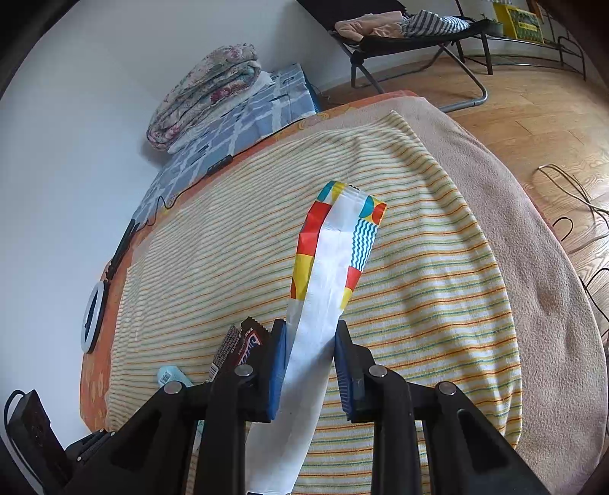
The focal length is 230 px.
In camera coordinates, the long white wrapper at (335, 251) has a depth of 117 mm.
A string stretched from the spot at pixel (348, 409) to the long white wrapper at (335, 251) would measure 75 mm.
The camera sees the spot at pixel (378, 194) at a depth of 204 mm.
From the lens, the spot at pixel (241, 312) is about 211 mm away.
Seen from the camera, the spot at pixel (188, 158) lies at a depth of 796 mm.
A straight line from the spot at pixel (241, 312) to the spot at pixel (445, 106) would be 1094 mm long.
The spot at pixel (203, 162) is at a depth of 638 mm.
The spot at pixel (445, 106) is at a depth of 700 mm.
